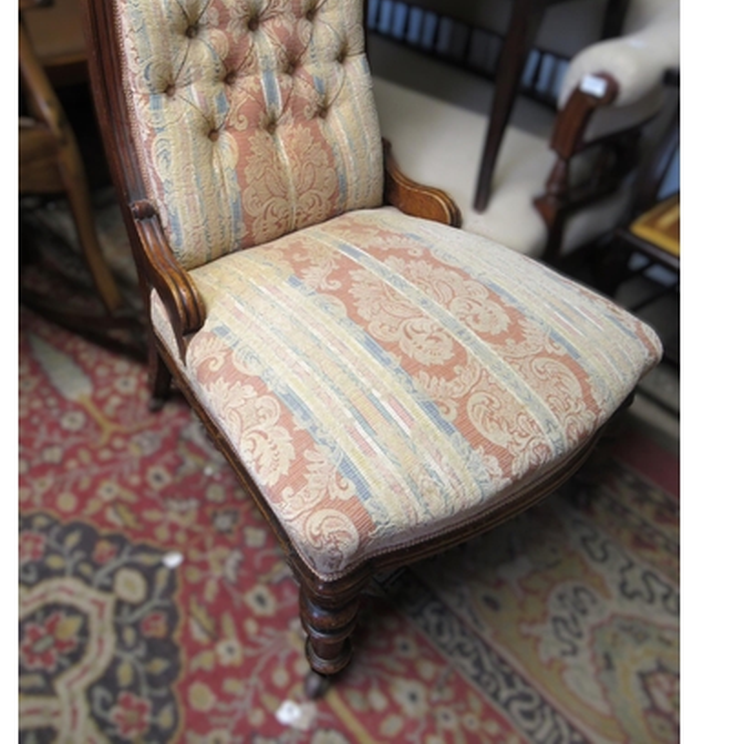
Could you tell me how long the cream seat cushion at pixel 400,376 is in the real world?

55.1 centimetres

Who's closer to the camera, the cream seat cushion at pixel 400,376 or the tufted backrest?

the cream seat cushion

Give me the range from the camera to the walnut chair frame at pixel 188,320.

107.6 centimetres

